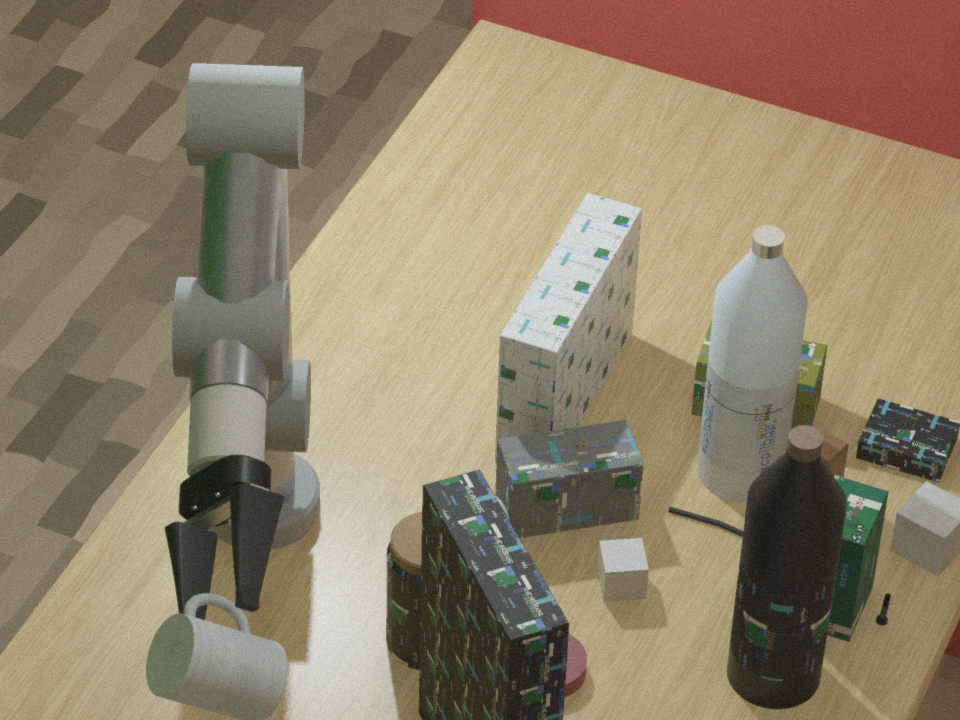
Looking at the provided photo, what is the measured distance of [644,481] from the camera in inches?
121.10

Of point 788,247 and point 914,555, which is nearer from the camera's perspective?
point 914,555

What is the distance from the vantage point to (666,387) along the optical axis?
3.17 metres

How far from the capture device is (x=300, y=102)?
8.712ft

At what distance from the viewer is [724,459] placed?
3.03 meters

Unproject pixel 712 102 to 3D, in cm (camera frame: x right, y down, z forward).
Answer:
(26.5, -29.3, 352.0)

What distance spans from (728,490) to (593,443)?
15.1cm

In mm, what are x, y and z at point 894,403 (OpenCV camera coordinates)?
(419, 44, 3129)

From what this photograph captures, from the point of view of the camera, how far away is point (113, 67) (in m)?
4.81

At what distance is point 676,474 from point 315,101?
181.4 cm

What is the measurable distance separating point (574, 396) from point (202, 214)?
543mm

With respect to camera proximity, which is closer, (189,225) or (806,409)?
(806,409)

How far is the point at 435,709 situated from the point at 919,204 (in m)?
0.94

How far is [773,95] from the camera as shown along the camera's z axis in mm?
3510

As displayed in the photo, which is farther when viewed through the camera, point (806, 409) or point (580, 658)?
point (806, 409)

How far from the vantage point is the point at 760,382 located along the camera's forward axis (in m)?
2.95

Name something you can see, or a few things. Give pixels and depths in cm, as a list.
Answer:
- box [484, 613]: 256.6 cm

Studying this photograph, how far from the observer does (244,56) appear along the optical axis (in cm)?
484.2
